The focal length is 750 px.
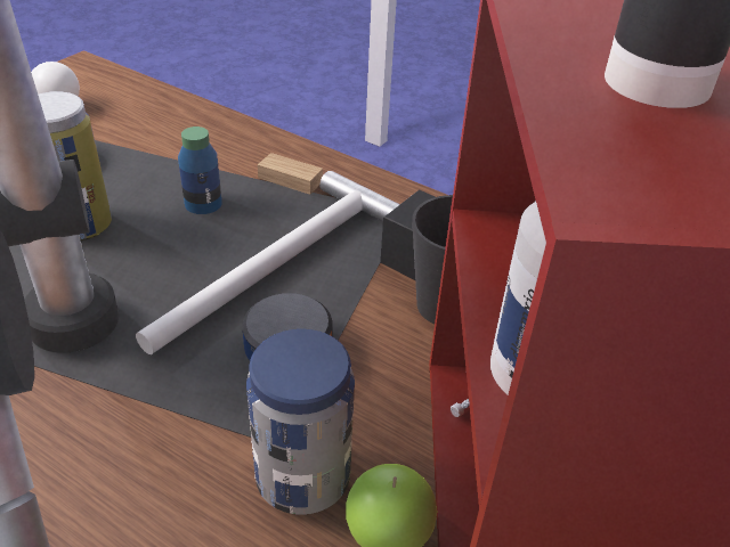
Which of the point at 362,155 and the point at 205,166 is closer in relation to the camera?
the point at 205,166

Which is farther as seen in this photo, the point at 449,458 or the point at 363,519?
the point at 449,458

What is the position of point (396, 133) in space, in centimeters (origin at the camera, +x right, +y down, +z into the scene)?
(9.8, -43.6, 233.3)

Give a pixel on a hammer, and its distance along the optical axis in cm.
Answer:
[267,260], 79.0 cm

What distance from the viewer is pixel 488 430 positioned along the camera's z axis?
42.4 cm

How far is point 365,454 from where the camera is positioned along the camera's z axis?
638 mm

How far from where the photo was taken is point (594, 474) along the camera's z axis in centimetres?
35.4

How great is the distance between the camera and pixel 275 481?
0.563 m

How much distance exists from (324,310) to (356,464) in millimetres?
156

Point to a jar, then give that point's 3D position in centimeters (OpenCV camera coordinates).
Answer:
(301, 419), at (-4.3, 10.0, 51.3)

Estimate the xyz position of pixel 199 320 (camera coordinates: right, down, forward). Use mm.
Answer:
(-163, 47, 737)

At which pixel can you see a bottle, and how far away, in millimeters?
(199,172), 848 millimeters

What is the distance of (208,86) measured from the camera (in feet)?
8.285

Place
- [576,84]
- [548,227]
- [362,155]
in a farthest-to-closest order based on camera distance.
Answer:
[362,155] > [576,84] > [548,227]

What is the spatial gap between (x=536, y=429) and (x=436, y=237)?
1.463 ft

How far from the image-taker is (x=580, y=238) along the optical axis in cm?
26.5

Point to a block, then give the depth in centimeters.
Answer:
(290, 173), 92.3 centimeters

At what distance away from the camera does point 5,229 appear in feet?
2.013

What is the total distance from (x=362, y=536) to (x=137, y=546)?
0.568ft

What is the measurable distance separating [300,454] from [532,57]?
0.313 m

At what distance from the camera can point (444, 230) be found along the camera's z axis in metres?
0.765
